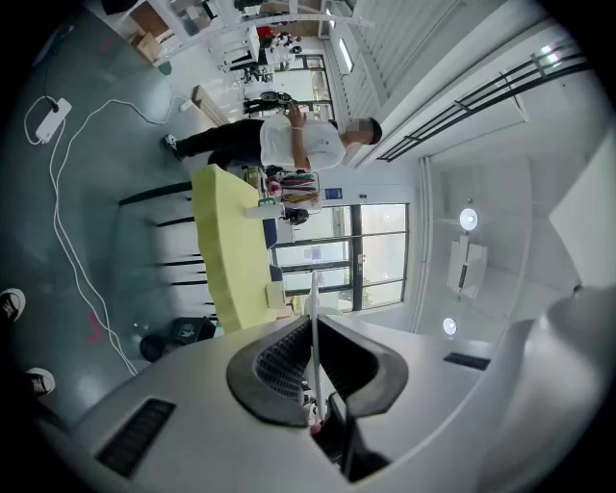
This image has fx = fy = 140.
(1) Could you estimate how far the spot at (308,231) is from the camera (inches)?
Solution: ~163.7 inches
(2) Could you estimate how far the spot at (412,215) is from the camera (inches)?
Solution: ~159.6 inches
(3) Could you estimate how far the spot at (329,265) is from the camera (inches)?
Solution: ~173.2 inches
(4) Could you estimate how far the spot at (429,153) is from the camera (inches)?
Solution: ~116.6 inches
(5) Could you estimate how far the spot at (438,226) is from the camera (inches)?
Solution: ~134.1 inches
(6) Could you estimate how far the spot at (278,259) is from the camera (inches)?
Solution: ~168.8 inches
